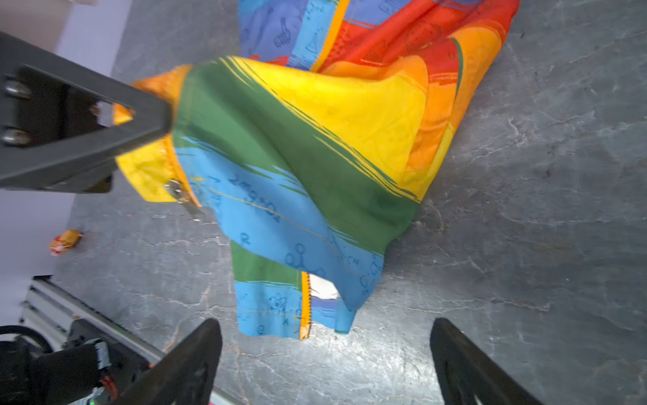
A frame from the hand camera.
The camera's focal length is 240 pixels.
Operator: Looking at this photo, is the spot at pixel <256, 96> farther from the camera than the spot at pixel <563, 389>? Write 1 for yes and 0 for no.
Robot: 0
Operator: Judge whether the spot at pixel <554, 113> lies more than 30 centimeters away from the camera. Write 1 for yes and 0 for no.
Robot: 0
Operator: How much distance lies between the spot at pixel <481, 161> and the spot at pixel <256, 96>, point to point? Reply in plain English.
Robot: It's about 18.0 centimeters.
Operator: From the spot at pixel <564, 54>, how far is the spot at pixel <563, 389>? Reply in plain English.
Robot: That's roughly 22.6 centimeters.
